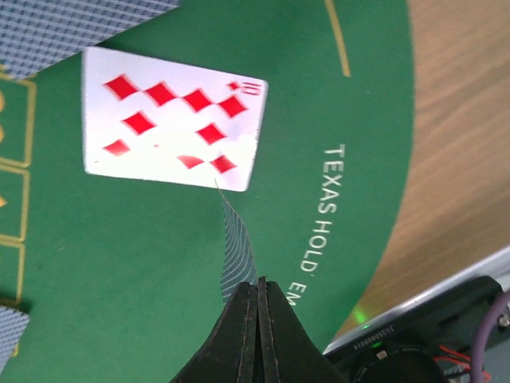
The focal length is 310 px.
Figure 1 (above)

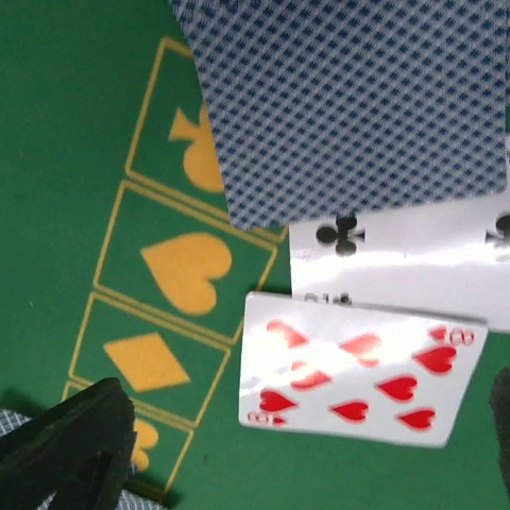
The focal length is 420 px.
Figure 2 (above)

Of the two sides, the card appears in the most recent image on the right.
